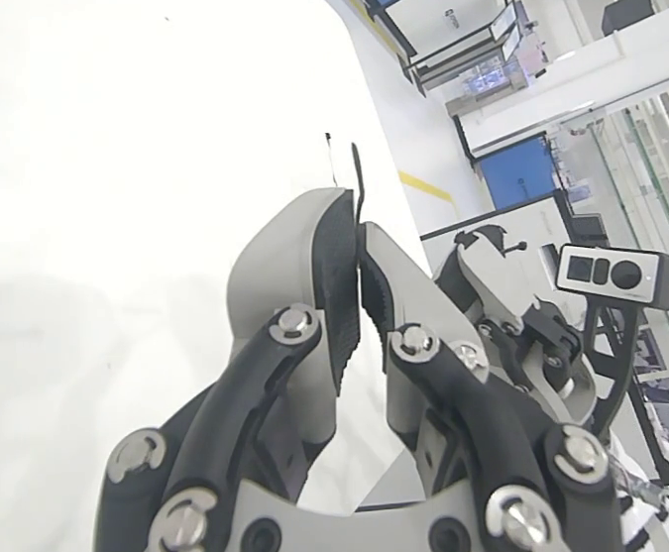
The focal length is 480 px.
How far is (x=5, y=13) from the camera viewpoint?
20.1 centimetres

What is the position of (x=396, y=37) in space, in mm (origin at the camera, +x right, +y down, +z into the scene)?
(544, -2069, 3643)

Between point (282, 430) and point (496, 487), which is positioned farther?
point (282, 430)

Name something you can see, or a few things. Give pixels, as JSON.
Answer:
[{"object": "zip tie", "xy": [359, 178]}]

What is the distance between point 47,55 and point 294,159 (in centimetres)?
22.3

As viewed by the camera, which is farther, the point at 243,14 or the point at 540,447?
the point at 243,14

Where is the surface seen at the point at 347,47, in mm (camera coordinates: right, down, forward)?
(20, -353, 653)

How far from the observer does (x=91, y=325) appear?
8.07 inches

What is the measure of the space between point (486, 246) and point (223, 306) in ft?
0.514

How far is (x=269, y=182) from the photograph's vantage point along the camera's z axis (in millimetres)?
360

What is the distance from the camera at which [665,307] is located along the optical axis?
0.264m

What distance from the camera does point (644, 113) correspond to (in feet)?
13.512

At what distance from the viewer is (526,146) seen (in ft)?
13.386

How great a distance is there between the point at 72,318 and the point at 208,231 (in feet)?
0.339

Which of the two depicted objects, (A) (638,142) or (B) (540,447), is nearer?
(B) (540,447)

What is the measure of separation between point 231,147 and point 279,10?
24.4 centimetres

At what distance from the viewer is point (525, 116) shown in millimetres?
3592

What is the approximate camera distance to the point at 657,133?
410.3 cm
